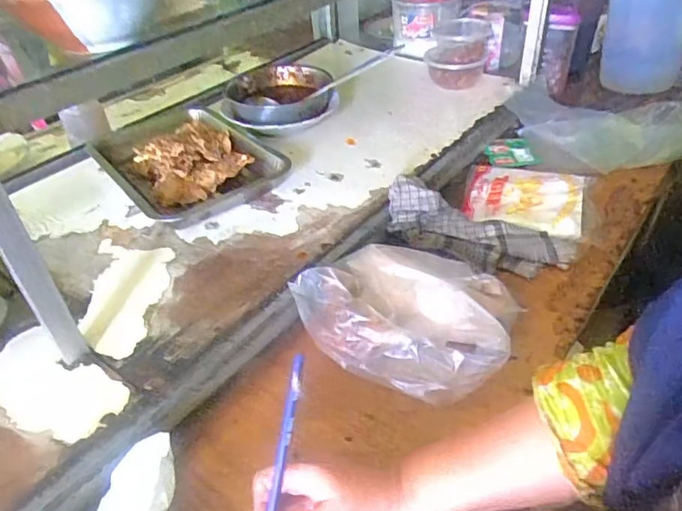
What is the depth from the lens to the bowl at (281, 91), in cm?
88.7
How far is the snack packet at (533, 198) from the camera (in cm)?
75.5
